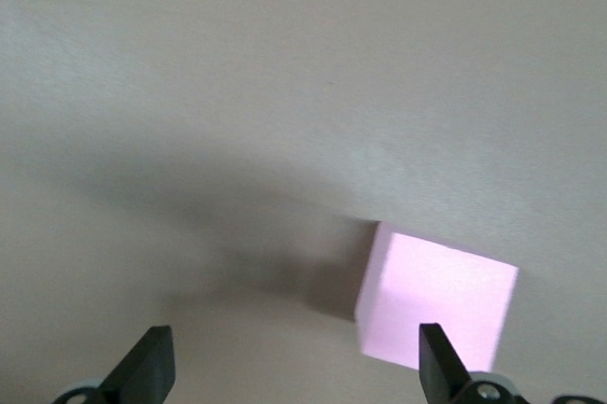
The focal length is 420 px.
- Which gripper-frame move puts the fingers right at the loose pink block at <436, 295>?
(1) 2.5 inches to the right, 0.0 inches up, 1.2 inches forward
(2) 2.5 inches to the left, 0.0 inches up, 1.2 inches forward
- (1)
